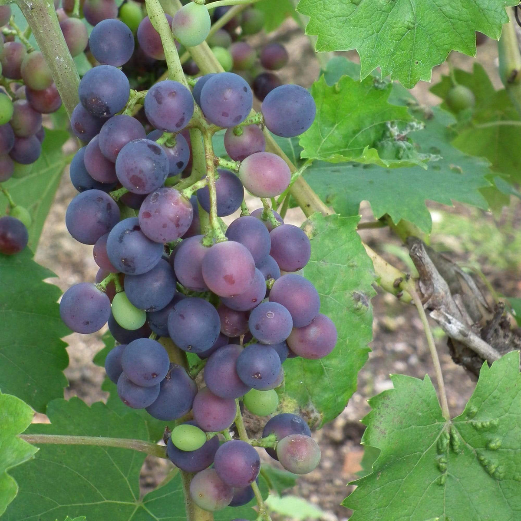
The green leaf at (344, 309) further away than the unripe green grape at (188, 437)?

Yes.

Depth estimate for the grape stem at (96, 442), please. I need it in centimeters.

29.5 centimetres.

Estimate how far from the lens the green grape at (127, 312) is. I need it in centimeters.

26.2 centimetres.

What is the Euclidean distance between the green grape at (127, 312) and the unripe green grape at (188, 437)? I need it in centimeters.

4.1 centimetres.

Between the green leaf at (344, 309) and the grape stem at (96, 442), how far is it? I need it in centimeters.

10.6 centimetres.

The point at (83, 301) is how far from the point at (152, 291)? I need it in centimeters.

2.2 centimetres.

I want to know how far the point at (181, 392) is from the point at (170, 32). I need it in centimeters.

10.5 centimetres.

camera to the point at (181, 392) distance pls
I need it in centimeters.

26.8 centimetres.

